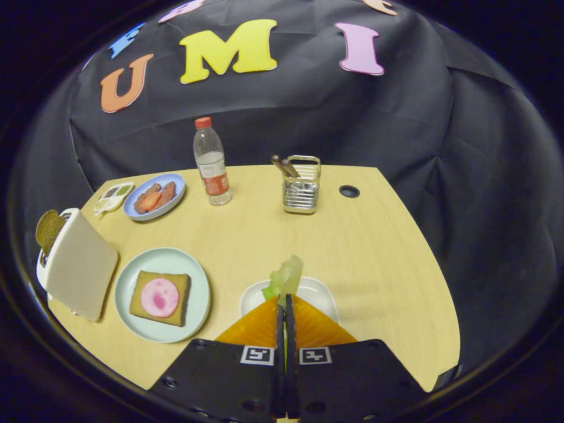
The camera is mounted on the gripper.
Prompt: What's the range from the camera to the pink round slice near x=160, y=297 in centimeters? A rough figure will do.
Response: 22 centimeters

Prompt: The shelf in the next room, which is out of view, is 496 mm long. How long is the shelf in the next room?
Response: The shelf in the next room is 496 mm long.

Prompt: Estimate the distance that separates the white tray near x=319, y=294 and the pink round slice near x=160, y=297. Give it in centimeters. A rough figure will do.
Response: 26 centimeters

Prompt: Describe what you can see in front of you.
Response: A light wooden table holds a toaster, plates with food on them, a clear bottle with a red cap and a small metal basket. My gripper is at the bottom of the view, over a white dish with something green. Behind the table hangs a dark cloth with large colorful letters on it.

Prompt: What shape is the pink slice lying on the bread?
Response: The pink slice is round.

